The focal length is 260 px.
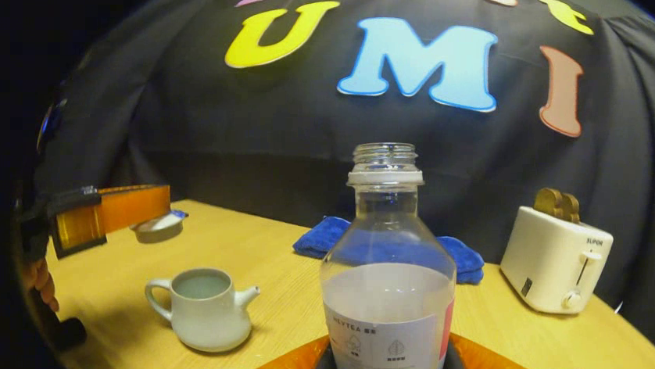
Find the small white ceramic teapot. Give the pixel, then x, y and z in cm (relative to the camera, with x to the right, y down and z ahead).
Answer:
(202, 309), at (-10.9, 10.2, 15.7)

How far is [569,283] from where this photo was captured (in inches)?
7.40

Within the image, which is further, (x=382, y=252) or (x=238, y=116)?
(x=238, y=116)

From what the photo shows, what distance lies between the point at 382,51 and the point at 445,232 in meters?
0.498

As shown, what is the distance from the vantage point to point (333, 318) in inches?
3.27

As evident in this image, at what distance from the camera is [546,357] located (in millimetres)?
120

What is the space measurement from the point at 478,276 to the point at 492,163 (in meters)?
0.267

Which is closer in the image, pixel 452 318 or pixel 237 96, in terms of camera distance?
pixel 452 318

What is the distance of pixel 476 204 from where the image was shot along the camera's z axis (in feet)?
1.462

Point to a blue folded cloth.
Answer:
(459, 255)

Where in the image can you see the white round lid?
(159, 227)

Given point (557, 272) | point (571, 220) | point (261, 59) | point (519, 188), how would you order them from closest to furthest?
point (557, 272) < point (571, 220) < point (519, 188) < point (261, 59)

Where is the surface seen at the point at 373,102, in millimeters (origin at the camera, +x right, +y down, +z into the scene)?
(89, -206, 515)

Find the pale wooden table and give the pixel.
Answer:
[573,349]

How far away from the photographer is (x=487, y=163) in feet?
1.418

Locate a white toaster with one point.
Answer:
(553, 259)

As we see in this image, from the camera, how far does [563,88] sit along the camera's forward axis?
0.346 m

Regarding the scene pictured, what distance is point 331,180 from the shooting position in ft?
1.842

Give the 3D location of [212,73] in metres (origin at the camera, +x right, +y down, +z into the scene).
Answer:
(-0.374, -0.398, 0.634)

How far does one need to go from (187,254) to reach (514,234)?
61.1 cm

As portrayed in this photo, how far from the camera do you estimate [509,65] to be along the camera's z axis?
0.396m

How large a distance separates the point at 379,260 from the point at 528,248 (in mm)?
369
